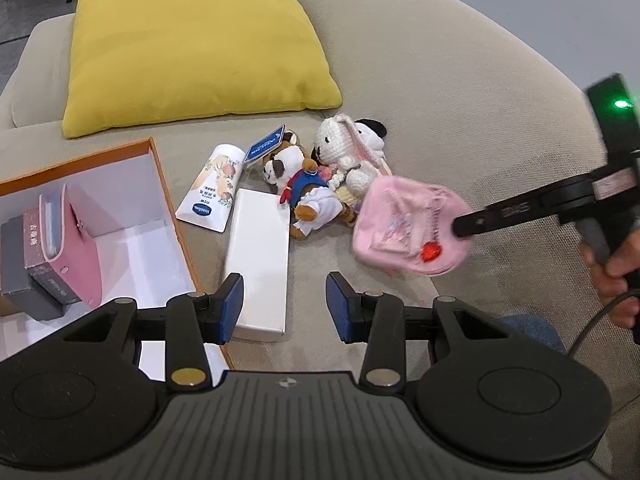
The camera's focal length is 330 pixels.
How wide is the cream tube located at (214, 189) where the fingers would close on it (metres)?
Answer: approximately 0.049 m
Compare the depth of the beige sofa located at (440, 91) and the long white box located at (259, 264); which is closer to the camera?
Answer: the long white box
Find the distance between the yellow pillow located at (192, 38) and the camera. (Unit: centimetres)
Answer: approximately 43.2 cm
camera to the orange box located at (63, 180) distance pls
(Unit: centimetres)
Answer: approximately 23.3 cm
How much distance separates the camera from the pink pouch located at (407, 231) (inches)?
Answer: approximately 12.1 in
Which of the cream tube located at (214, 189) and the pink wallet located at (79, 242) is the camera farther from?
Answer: the cream tube
